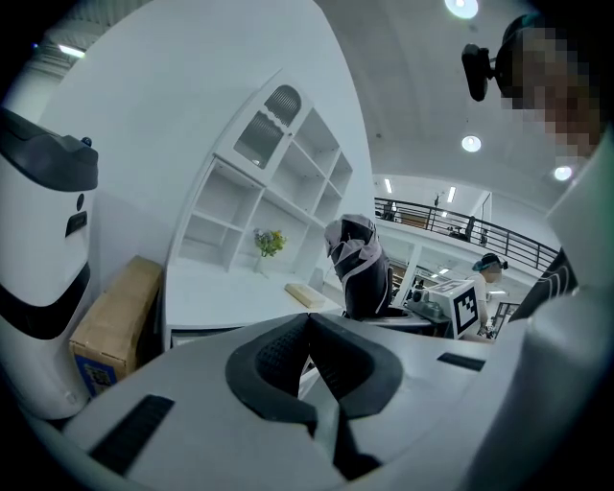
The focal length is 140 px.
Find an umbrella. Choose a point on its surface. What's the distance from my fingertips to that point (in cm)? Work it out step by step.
Where the fingertips would meet: pixel (318, 310), depth ≈ 11.0 cm
Umbrella: pixel (361, 272), depth ≈ 17.6 cm
Ahead = object depth - fingertip depth = 17.6 - 11.0 = 6.6 cm
Right of the fingertips ≈ 5.9 cm
Down from the fingertips ≈ -1.7 cm
Distance = √(ahead² + right² + down²) = √(6.6² + 5.9² + (-1.7)²) = 9.0 cm
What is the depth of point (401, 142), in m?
4.092
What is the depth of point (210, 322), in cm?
34.8
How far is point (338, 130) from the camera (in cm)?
134.4
